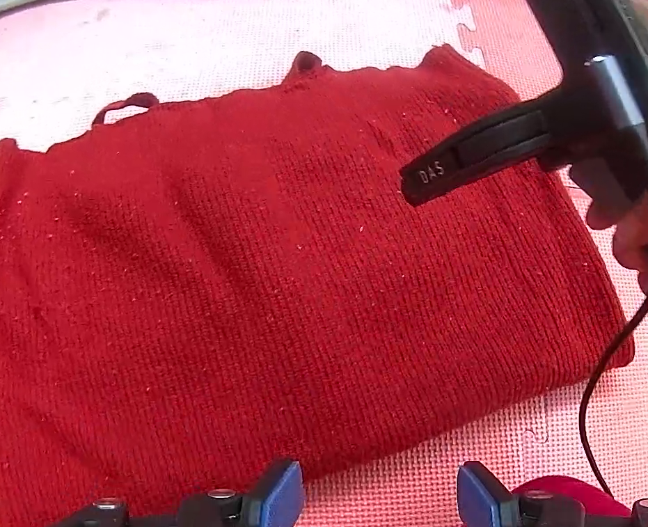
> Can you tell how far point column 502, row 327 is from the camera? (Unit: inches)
14.5 inches
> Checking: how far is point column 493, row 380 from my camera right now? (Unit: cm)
34.8 centimeters
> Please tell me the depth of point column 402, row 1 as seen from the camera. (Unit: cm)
53.9 centimeters
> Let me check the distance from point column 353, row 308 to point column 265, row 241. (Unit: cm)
7.7 centimeters
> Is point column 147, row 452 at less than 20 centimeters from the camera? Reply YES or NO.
NO
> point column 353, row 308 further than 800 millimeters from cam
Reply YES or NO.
NO
